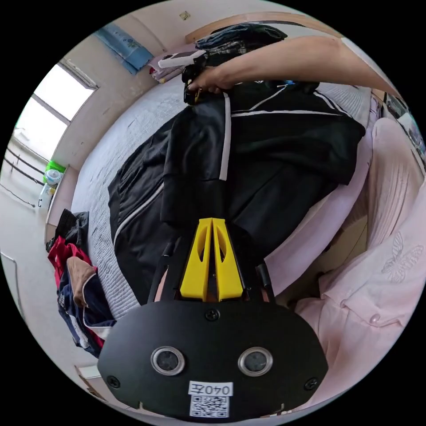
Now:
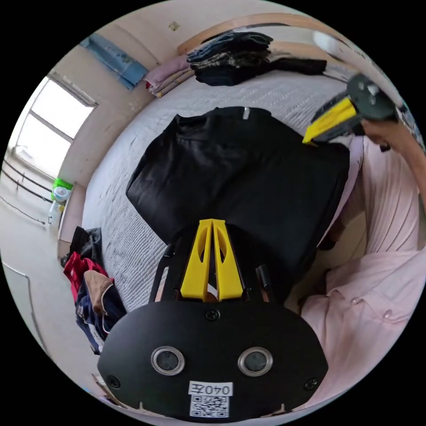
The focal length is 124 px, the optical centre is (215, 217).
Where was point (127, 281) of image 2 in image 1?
[111, 271]
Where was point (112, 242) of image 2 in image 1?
[99, 228]
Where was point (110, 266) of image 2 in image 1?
[95, 253]
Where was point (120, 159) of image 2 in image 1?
[116, 141]
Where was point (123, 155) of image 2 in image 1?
[119, 137]
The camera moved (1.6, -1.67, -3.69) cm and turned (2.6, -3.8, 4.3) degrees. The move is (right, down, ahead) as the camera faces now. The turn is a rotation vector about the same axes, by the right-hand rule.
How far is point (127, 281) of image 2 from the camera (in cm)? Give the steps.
Match in image 1: (111, 271)
Lens distortion: too large to triangulate
Estimated depth ~ 31.5 cm
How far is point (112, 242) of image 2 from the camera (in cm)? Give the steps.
Match in image 1: (99, 228)
Lens distortion: too large to triangulate
Estimated depth ~ 42.6 cm
